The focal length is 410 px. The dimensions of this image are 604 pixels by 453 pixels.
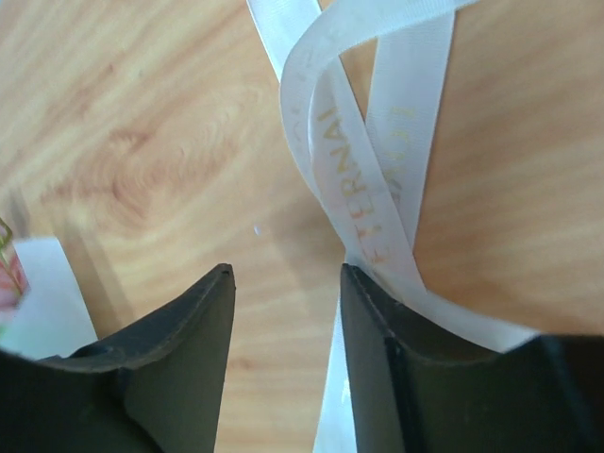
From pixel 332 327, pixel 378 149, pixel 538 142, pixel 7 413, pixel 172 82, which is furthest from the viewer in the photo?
pixel 172 82

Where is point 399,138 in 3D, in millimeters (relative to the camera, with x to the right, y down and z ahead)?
(31, -28, 131)

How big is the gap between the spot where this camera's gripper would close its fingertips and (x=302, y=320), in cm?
3.1

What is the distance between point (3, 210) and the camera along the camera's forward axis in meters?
0.302

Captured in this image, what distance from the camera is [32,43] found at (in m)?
0.245

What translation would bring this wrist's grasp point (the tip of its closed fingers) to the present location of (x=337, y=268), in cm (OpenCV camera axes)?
(2.5, -0.1, 0.6)

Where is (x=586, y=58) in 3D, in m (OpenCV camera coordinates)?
(0.073, -0.044, 0.106)

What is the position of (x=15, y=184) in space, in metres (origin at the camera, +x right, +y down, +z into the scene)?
(-0.208, -0.031, 0.284)

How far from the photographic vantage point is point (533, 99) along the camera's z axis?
11.3 centimetres

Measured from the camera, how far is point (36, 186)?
267 mm

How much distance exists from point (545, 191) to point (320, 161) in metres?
0.070

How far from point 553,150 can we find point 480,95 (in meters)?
0.025

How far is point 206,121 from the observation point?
0.178 m

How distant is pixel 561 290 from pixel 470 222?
31 mm

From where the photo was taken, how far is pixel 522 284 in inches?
4.83

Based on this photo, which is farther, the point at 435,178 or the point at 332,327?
the point at 332,327

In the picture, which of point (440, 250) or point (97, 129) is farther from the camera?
point (97, 129)

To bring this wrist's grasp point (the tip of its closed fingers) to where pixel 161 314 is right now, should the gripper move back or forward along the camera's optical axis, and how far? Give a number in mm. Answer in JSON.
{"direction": "back", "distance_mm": 55}

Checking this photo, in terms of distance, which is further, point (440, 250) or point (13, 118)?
point (13, 118)

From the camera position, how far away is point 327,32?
0.136 m

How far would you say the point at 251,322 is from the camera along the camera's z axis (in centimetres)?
18.3

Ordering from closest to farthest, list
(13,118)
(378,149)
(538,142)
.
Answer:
(538,142), (378,149), (13,118)

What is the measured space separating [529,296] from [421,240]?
0.035 m

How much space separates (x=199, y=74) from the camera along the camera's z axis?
17.5cm

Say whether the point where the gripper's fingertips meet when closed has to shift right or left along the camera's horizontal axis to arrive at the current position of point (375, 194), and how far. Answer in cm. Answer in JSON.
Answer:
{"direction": "right", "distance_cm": 3.6}

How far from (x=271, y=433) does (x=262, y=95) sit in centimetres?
15.1

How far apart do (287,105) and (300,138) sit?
14mm
